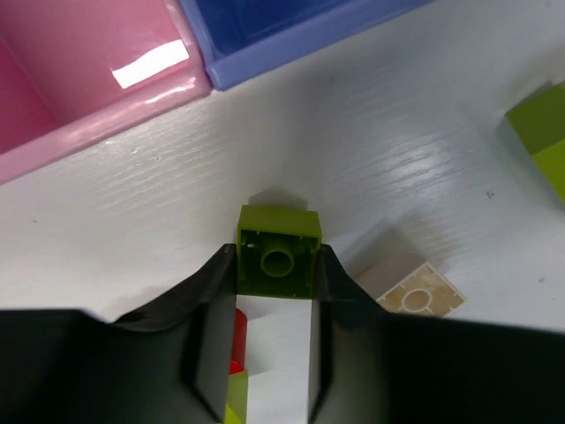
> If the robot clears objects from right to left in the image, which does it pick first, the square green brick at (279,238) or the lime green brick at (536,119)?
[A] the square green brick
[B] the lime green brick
[B]
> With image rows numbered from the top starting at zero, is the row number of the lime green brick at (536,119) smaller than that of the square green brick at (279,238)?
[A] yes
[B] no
[A]
